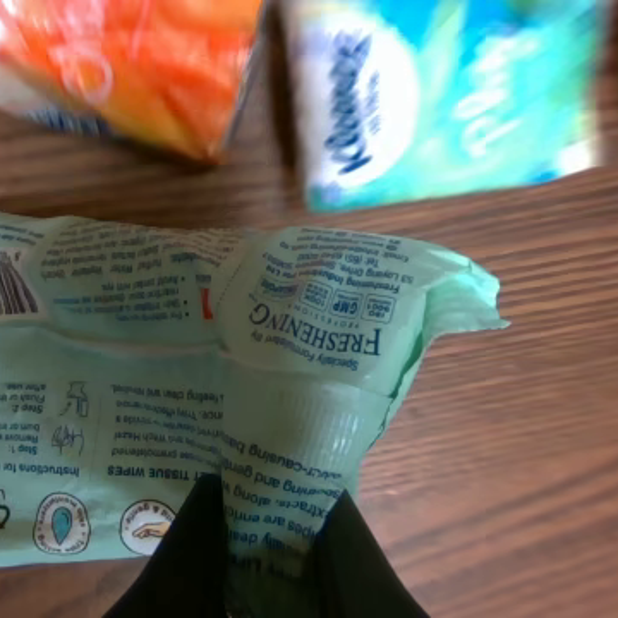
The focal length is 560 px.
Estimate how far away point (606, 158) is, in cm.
16.4
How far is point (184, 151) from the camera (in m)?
0.13
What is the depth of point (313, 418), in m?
0.08
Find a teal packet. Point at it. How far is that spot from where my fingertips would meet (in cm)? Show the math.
Where the fingertips would meet: pixel (262, 507), depth ≈ 9.5 cm
Teal packet: pixel (443, 103), depth ≈ 12.4 cm
Ahead = object depth − fingertip depth = 12.4 − 9.5 = 2.9 cm
Right of the fingertips ≈ 4.0 cm
Down from the fingertips ≈ -8.0 cm
Total distance = √(ahead² + right² + down²) = √(2.9² + 4.0² + (-8.0)²) = 9.4 cm
